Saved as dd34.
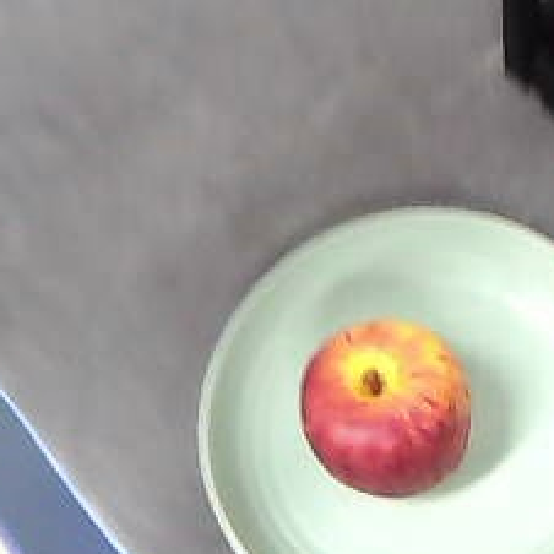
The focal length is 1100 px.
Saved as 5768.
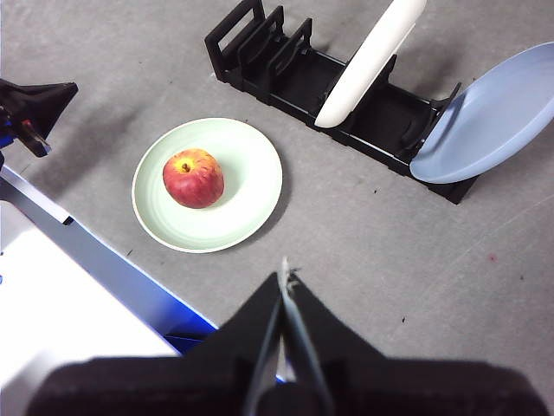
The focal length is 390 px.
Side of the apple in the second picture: left.
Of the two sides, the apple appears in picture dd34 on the right.
